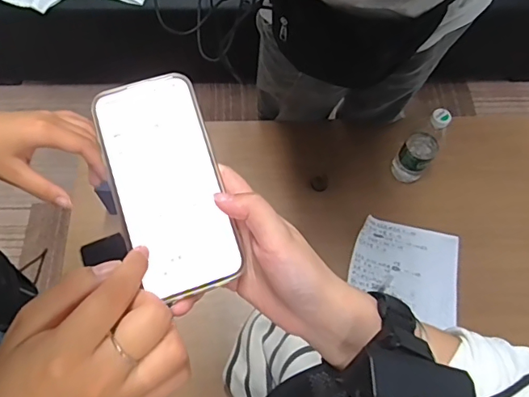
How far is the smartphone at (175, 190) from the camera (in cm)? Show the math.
Opposite edges: (138, 81), (200, 294)
True size across the view ≈ 15.1 cm
Size in the image = √((200 − 138)² + (294 − 81)²) = 222 px
Focal length ≈ 480 px
Depth = focal length × true size / size in the image = 480 × 15.1 / 222 = 32.6 cm
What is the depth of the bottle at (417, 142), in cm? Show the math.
Opposite edges: (449, 111), (396, 180)
True size across the view ≈ 16.8 cm
Size in the image = √((449 − 396)² + (180 − 111)²) = 87 px
Depth = focal length × true size / size in the image = 480 × 16.8 / 87 = 92.7 cm
